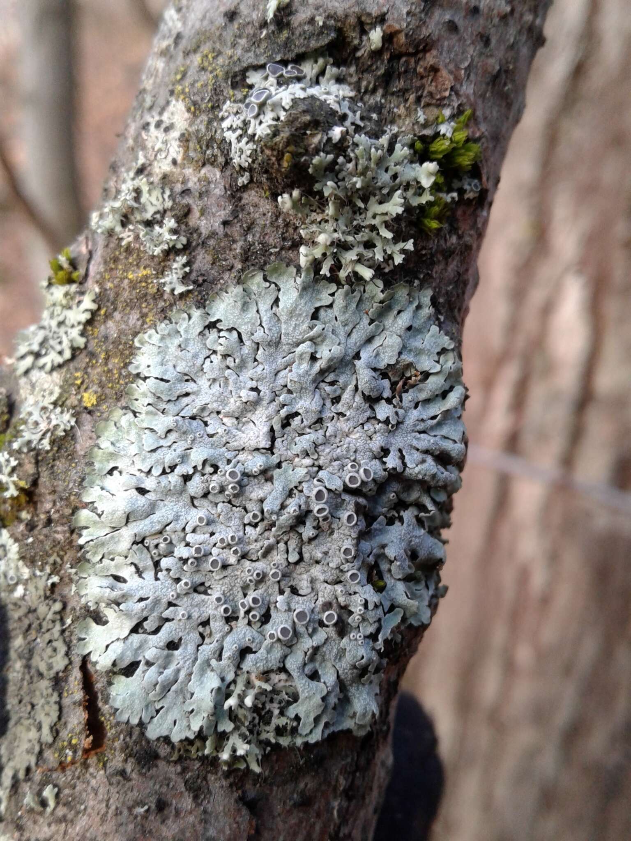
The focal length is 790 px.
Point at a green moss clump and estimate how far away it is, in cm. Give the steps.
Location: (450, 167)
Edges: (429, 233), (468, 109)
Apparent span = √((468 - 429)² + (233 - 109)²) = 130 px
True span ≈ 1.3 cm
Depth = focal length × true span / apparent span = 790 × 1.3 / 130 = 7.9 cm
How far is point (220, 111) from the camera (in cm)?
7.9
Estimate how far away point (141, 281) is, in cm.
8.2
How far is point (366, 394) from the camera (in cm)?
7.8
